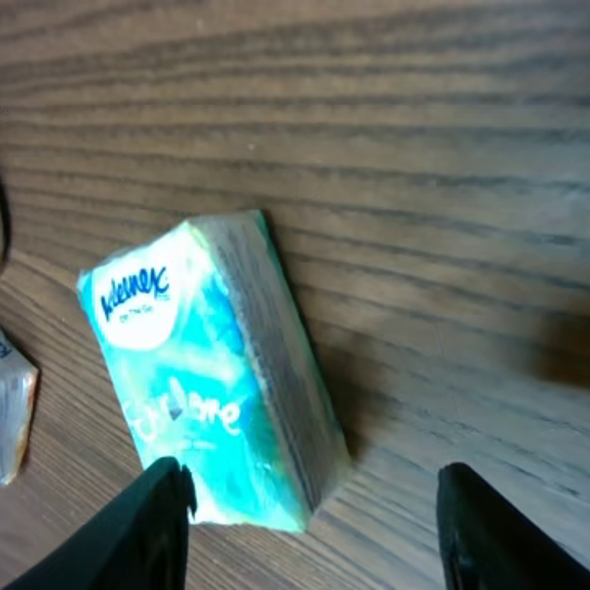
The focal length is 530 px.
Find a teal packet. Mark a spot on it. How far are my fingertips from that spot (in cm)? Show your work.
Where the fingertips would meet: pixel (325, 488), depth ≈ 9.5 cm
Teal packet: pixel (187, 302), depth ≈ 11.6 cm
Ahead = object depth - fingertip depth = 11.6 - 9.5 = 2.1 cm
Right of the fingertips ≈ -3.0 cm
Down from the fingertips ≈ -3.3 cm
Total distance = √(ahead² + right² + down²) = √(2.1² + (-3.0)² + (-3.3)²) = 4.9 cm
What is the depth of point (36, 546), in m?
0.267
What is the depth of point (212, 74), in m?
0.134
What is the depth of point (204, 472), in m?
0.127
